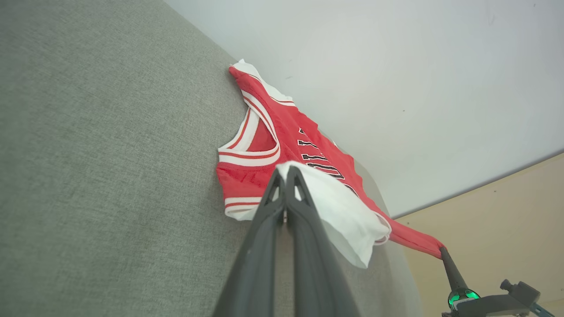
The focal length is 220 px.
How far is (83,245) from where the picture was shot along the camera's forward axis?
127 mm

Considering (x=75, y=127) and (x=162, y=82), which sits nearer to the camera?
(x=75, y=127)

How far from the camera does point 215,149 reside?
235 mm

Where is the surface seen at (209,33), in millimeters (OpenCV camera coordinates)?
(-173, -316, 491)

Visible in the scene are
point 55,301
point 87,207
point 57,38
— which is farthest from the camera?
point 57,38

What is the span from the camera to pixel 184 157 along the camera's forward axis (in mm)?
202

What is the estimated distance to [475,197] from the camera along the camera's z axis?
3.664 feet

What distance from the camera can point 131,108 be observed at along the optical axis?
0.603 feet

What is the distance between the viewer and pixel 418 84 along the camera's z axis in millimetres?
664

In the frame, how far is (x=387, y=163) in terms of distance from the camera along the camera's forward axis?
95.6cm

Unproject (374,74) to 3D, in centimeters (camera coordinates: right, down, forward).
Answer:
(26.9, -27.7, 62.2)

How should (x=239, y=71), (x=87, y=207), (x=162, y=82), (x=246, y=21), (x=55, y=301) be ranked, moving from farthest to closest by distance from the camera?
(x=246, y=21) > (x=239, y=71) > (x=162, y=82) > (x=87, y=207) > (x=55, y=301)

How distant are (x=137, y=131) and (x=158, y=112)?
33 mm

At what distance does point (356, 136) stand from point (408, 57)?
0.982 ft

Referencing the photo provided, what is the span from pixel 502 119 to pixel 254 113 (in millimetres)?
1062

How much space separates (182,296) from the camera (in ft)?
0.51

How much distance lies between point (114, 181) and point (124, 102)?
75 mm

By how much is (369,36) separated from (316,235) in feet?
2.07

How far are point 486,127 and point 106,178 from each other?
120.3cm

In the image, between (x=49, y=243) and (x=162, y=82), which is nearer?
(x=49, y=243)

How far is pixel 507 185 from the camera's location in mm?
1025

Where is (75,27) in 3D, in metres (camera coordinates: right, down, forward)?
(-0.187, -0.127, 0.179)
